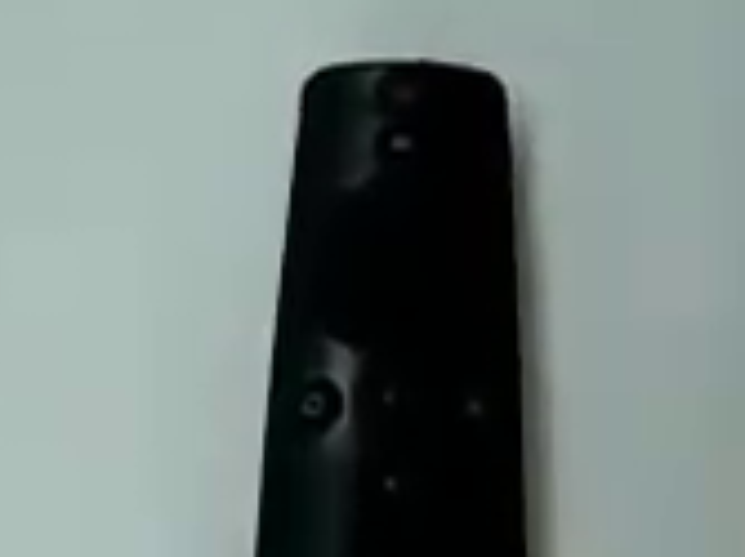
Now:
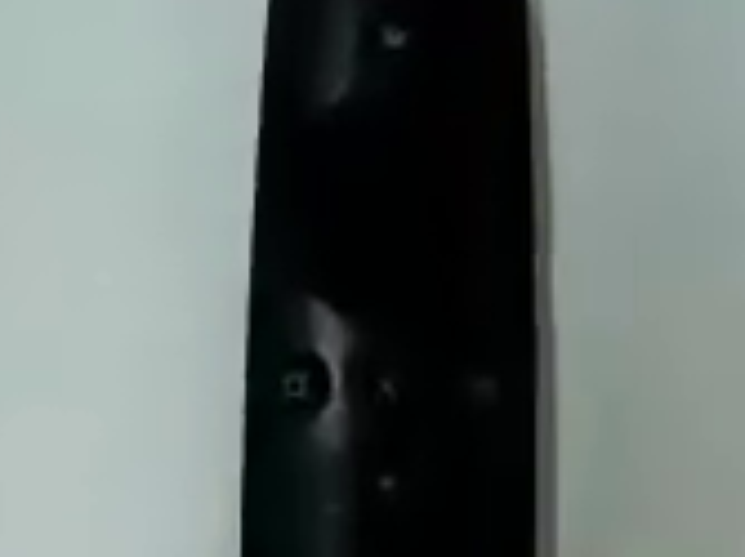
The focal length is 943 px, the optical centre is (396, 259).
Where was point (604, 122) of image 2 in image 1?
out of view
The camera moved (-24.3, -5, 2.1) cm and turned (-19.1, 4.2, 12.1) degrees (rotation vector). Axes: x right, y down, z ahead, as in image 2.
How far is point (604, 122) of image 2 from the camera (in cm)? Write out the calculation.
Match in image 1: out of view, so can't triangulate
Estimated depth ≈ 13.8 cm
